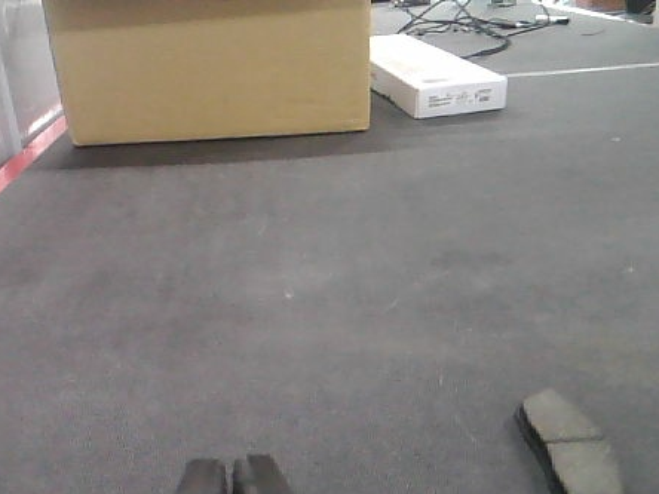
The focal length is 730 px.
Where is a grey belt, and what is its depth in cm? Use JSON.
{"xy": [261, 295], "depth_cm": 62.2}
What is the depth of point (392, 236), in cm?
71.5
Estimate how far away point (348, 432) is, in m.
0.445
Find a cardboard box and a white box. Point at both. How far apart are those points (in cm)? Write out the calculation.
Cardboard box: at (208, 67), depth ≈ 106.8 cm
White box: at (437, 76), depth ≈ 116.8 cm
Offset across the image ≈ 36.1 cm
Depth offset = 116.8 - 106.8 = 10.0 cm
Total distance = √(offset across the image² + depth offset²) = √(36.1² + 10.0²) = 37.5 cm
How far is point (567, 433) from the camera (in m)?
0.407
